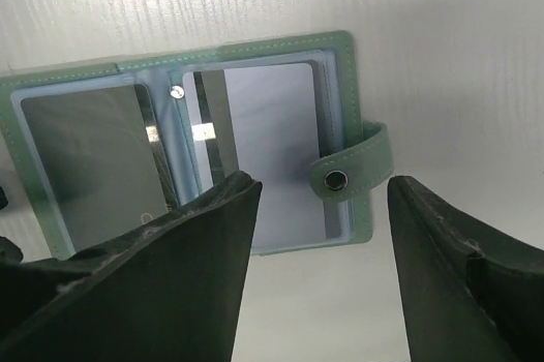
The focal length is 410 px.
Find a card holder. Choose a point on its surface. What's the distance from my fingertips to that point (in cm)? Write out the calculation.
Where the fingertips would meet: at (321, 184), depth ≈ 14.9 cm
Card holder: at (118, 142), depth ≈ 17.9 cm
Ahead = object depth - fingertip depth = 17.9 - 14.9 = 3.0 cm
Right of the fingertips ≈ -9.1 cm
Down from the fingertips ≈ -1.5 cm
Straight-line distance = √(ahead² + right² + down²) = √(3.0² + (-9.1)² + (-1.5)²) = 9.7 cm
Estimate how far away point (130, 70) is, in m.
0.177
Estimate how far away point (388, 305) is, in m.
0.222
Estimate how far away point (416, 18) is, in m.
0.178
